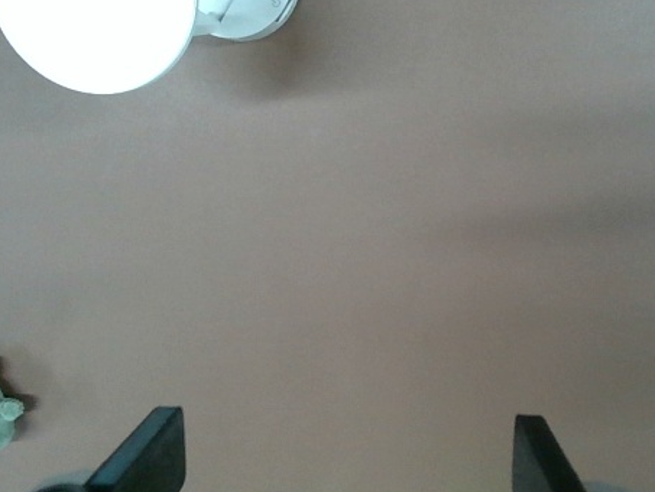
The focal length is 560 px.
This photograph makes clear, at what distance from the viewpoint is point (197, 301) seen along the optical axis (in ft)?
2.078

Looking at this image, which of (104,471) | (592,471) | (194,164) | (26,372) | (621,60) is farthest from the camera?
(26,372)

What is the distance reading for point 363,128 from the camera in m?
0.557

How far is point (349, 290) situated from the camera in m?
0.607

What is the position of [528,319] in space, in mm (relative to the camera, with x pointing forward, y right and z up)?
(591, 219, -79)

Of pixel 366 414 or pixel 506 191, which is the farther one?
pixel 366 414

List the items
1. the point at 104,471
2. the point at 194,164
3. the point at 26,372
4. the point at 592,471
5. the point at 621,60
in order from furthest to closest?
the point at 26,372 → the point at 592,471 → the point at 194,164 → the point at 621,60 → the point at 104,471

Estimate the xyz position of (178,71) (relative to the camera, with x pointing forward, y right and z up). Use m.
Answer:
(0.566, -0.146, 0.172)

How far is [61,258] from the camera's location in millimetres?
639

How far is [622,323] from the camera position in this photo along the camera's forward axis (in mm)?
579

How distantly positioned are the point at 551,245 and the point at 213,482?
488 millimetres

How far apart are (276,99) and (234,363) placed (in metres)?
0.297

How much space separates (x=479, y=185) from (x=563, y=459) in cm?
46.1

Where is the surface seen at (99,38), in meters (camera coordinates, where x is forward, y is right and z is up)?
(0.345, -0.135, 0.124)

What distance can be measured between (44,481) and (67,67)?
22.87 inches

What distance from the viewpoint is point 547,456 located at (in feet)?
0.402

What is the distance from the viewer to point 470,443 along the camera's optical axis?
642mm

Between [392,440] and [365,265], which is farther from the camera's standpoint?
[392,440]

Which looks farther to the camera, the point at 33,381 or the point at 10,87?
the point at 33,381

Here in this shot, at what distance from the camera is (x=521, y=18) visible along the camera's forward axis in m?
0.509

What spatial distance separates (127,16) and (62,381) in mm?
487

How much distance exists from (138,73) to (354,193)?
275 mm

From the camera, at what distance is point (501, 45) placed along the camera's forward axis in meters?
0.519
